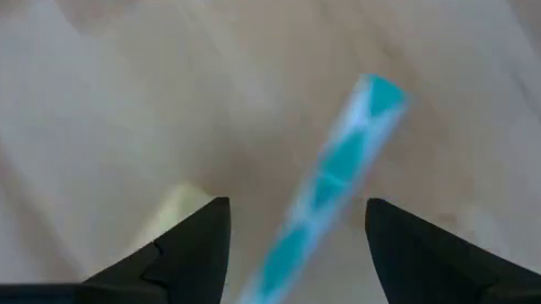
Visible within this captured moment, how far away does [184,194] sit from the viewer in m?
0.121

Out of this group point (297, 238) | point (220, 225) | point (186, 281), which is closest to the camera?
point (186, 281)

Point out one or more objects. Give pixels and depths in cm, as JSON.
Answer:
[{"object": "teal-patterned handle", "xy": [325, 197], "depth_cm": 11.9}]

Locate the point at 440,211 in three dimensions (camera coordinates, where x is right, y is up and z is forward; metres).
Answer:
(0.059, -0.021, 0.123)

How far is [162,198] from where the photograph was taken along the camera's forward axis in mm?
120

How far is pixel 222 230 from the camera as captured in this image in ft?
0.299

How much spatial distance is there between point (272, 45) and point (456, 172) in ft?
0.254

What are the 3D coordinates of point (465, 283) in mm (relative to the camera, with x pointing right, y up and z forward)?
(34, -23, 62)

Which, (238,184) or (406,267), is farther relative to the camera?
(238,184)

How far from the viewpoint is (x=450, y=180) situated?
0.123 metres

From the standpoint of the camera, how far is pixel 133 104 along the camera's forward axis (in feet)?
0.395

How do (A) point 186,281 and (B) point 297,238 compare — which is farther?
(B) point 297,238

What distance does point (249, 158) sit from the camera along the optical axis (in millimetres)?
121

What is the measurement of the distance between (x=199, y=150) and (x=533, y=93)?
4.66 inches

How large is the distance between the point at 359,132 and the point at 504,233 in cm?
6.2

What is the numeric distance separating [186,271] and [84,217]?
0.237 ft

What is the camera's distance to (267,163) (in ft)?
0.398

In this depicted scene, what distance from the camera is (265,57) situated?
4.78 inches
